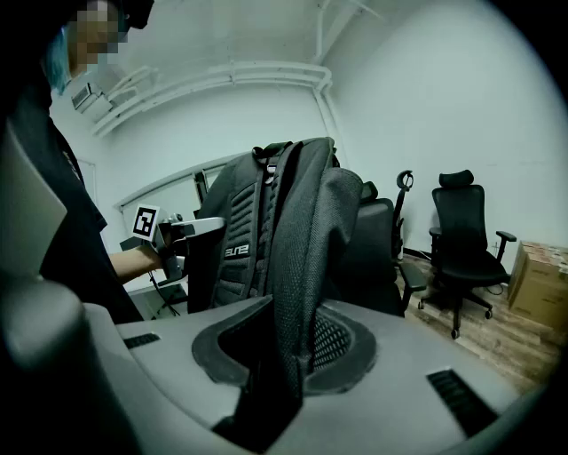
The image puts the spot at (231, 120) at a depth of 1.46 m.
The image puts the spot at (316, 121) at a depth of 1.78 m.
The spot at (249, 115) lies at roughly 1.51 m from the camera.
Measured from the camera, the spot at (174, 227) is 0.20 m away.
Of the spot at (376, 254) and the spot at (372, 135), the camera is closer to the spot at (376, 254).
